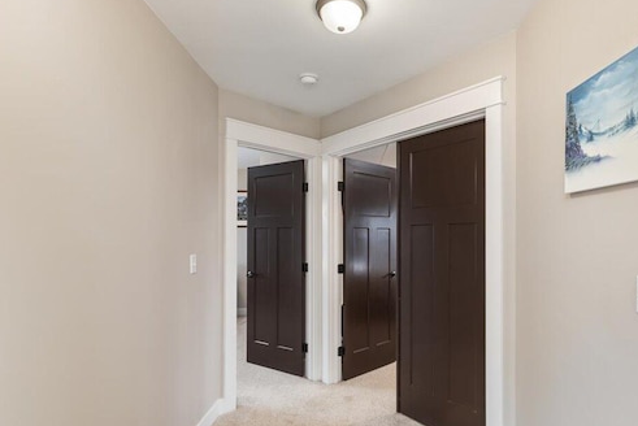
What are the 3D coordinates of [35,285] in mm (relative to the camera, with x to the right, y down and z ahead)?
(-863, 228, 1200)

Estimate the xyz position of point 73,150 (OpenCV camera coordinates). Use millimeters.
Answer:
(-855, -215, 1395)

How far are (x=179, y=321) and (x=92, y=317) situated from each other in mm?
786

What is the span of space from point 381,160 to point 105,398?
344 centimetres

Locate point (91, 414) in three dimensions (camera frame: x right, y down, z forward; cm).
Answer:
(-85, 76, 141)

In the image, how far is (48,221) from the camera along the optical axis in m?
1.26

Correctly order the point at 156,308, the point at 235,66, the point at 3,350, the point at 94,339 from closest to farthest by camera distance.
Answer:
the point at 3,350, the point at 94,339, the point at 156,308, the point at 235,66

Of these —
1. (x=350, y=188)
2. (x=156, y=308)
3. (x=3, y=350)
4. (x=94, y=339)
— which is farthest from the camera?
(x=350, y=188)

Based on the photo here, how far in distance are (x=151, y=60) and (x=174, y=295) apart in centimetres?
124

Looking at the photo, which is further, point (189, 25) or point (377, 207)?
point (377, 207)

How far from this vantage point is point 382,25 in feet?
6.50

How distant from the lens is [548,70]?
1.60 meters

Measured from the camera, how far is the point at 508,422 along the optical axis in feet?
6.00

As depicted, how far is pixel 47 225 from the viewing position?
1257mm

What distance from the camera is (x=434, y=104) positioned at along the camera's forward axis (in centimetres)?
236

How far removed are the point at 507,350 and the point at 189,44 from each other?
2519 millimetres

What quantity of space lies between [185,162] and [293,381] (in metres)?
2.21

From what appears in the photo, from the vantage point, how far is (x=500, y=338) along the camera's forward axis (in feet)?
6.23

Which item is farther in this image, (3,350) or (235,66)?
(235,66)

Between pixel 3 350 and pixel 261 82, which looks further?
pixel 261 82

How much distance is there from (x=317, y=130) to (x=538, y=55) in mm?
2099

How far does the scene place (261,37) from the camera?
216cm

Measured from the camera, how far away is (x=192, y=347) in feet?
7.74
